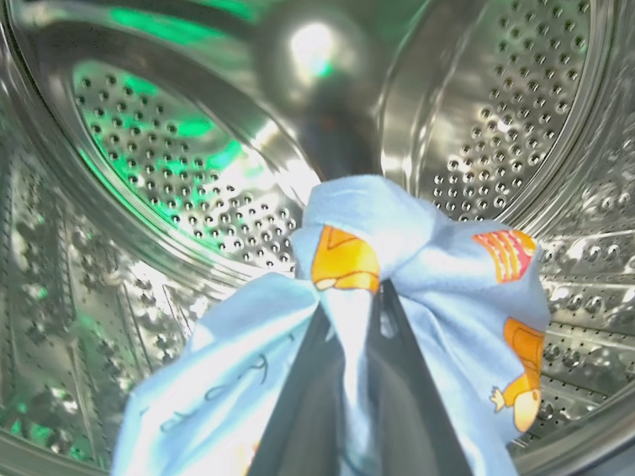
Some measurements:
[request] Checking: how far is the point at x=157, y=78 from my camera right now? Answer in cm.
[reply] About 37.7 centimetres from the camera.
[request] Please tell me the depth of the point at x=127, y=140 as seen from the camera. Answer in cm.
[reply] Its depth is about 41.1 centimetres.
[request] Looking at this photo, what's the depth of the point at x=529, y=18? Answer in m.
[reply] About 0.316 metres.
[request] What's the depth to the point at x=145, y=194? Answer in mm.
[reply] Maybe 438 millimetres.
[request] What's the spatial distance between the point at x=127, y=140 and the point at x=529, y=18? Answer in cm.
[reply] That's roughly 38.2 centimetres.
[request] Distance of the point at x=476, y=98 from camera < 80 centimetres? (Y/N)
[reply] Y
